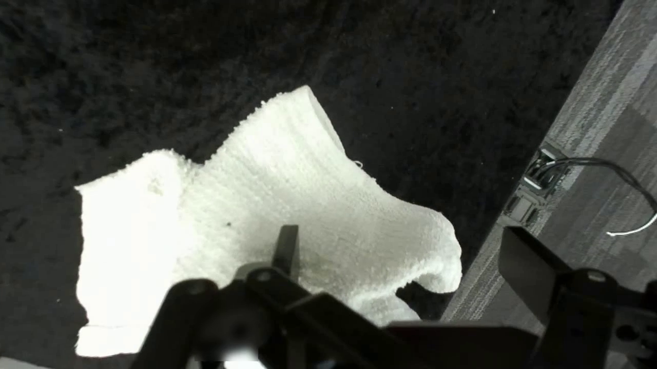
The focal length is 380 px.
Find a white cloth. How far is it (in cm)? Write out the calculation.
Pixel: (288, 179)
Endpoints: (82, 236), (398, 198)
Size in pixels = sqrt((398 - 82)^2 + (236 - 198)^2) = 318 px
Actual size ≈ 17.4 cm
Depth = focal length * actual size / size in pixels = 380 * 17.4 / 318 = 20.8 cm
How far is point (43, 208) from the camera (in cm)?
20.1
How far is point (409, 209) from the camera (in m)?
0.213
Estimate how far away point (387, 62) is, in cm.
20.9
